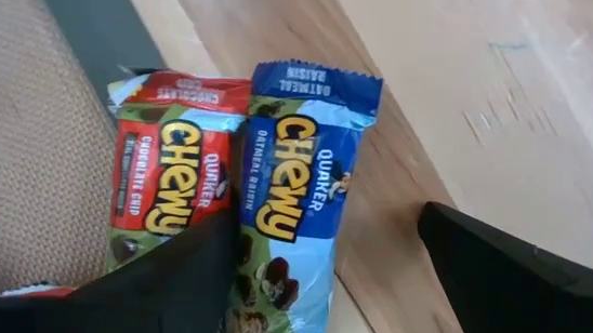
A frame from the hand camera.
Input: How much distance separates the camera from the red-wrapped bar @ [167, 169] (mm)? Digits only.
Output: 85
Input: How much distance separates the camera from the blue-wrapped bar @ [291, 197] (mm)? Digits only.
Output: 84
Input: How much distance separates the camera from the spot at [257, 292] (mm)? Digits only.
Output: 88
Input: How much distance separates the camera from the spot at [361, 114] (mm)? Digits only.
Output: 82
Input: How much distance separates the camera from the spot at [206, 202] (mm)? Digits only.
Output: 87
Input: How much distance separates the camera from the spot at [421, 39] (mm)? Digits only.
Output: 90
